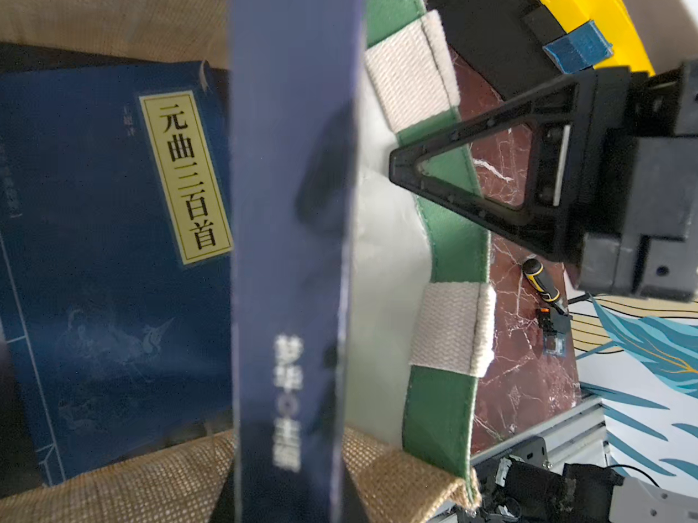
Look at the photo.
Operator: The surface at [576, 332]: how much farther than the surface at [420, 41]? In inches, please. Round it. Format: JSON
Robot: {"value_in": 25}
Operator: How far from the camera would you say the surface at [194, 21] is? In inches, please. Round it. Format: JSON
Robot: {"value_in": 7}
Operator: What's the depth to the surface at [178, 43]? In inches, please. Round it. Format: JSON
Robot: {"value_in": 7}
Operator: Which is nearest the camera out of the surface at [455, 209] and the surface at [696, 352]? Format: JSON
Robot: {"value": "surface at [455, 209]"}
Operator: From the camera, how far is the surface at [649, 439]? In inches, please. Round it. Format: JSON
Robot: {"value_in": 29}
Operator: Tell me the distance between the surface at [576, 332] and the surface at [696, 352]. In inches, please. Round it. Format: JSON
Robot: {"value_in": 6}
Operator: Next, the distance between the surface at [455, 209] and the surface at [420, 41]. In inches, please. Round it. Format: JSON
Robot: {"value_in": 3}
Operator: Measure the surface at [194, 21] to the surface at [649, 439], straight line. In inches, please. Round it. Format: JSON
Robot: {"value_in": 35}
